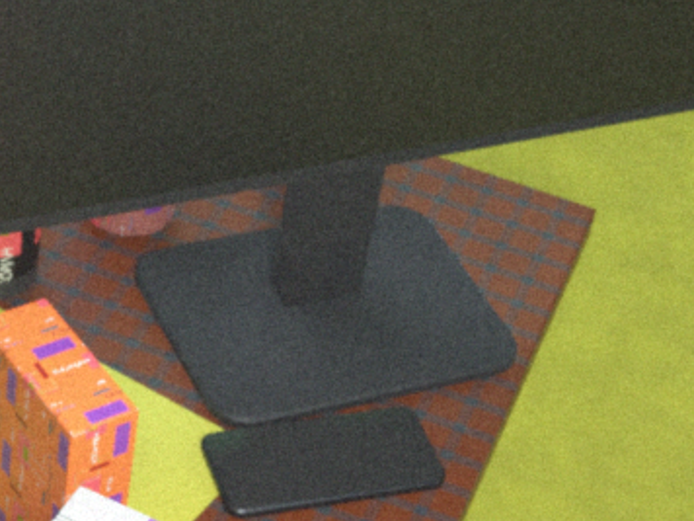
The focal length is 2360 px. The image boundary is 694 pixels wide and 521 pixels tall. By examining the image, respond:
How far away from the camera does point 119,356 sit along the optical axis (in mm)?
1499

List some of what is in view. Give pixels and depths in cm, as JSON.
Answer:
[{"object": "phone", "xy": [320, 461], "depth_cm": 144.3}, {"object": "monitor", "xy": [322, 43], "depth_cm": 138.9}, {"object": "box", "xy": [38, 438], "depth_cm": 122.2}]

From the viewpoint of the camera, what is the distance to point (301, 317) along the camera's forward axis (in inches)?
60.57

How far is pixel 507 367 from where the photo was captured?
1539 millimetres

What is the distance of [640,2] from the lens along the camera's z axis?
148.6cm

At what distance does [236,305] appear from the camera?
153.8 centimetres
